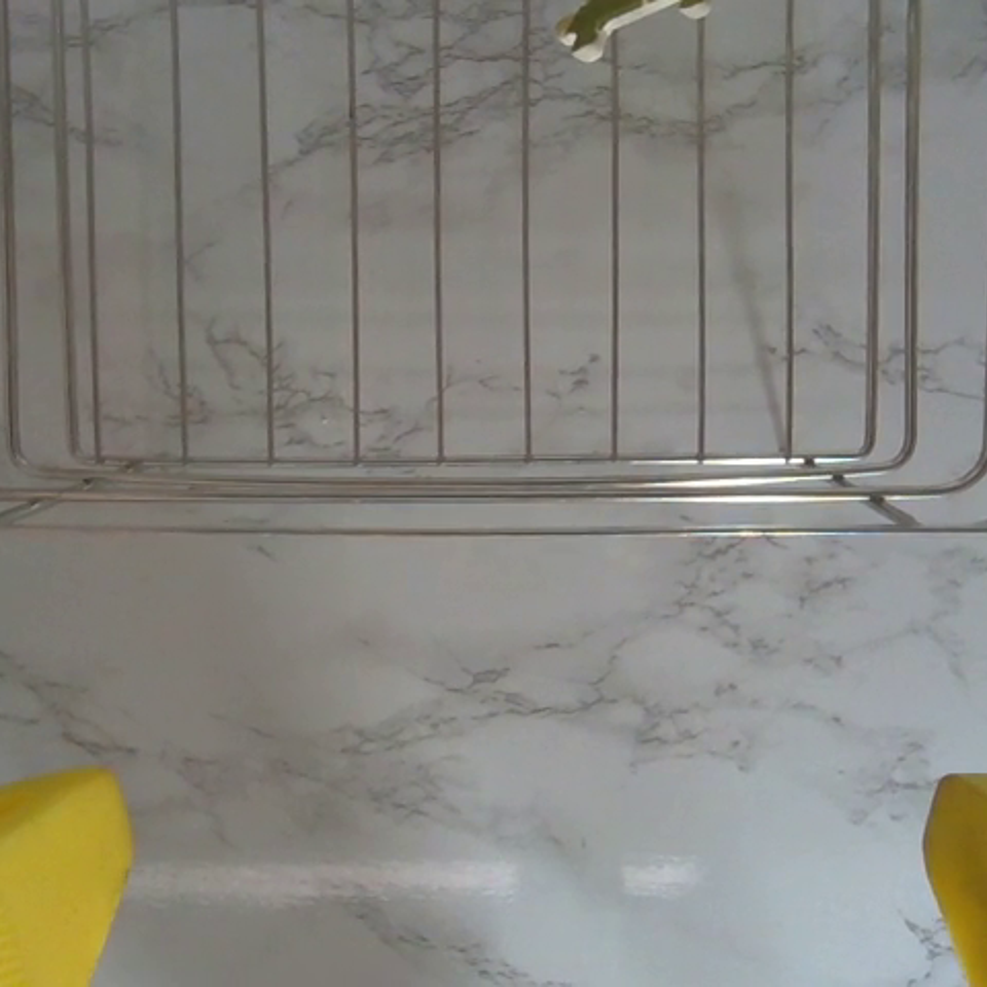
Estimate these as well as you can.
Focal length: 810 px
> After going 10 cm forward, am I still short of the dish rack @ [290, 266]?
yes
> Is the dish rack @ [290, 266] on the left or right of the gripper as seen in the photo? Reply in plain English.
In this image, the dish rack @ [290, 266] sits on the gripper's left.
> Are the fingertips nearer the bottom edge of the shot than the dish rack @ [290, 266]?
Yes.
